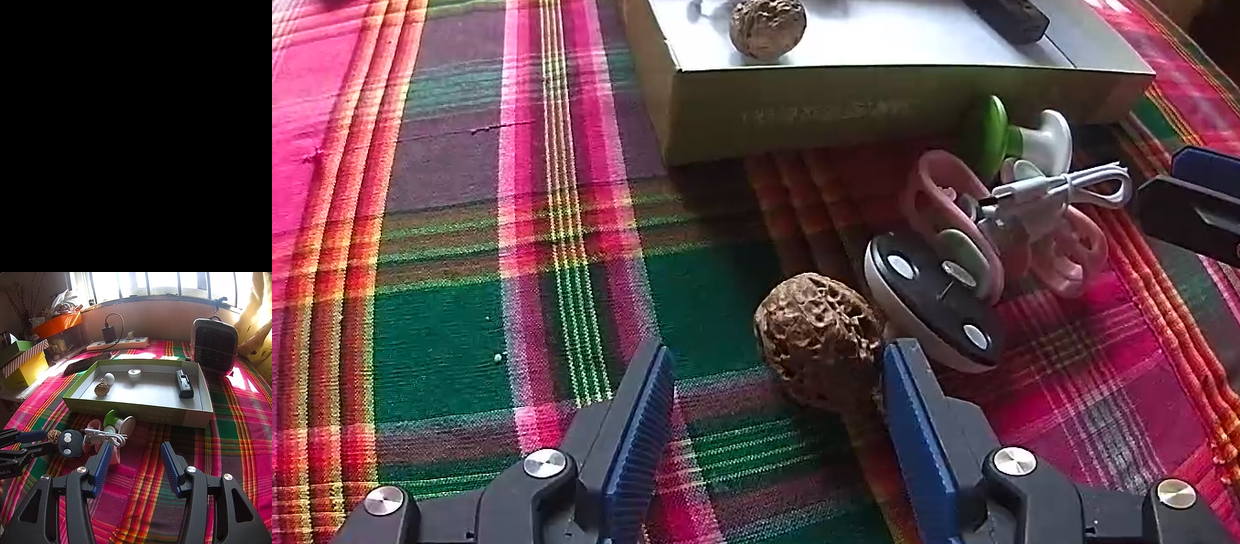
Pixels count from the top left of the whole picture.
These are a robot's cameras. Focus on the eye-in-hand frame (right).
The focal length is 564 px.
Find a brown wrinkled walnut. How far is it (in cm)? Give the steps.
Position in the image: (820, 341)
Opposite edges: (811, 408), (824, 275)
Size in pixels = √((824 - 811)² + (408 - 275)²) = 134 px
Real size ≈ 3.0 cm
Depth = focal length · real size / size in pixels = 564 · 3.0 / 134 = 12.6 cm
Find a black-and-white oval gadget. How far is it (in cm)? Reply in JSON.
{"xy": [932, 304], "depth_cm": 13.1}
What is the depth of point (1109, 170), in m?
0.16
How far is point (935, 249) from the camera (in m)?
0.16
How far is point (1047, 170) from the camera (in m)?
0.18
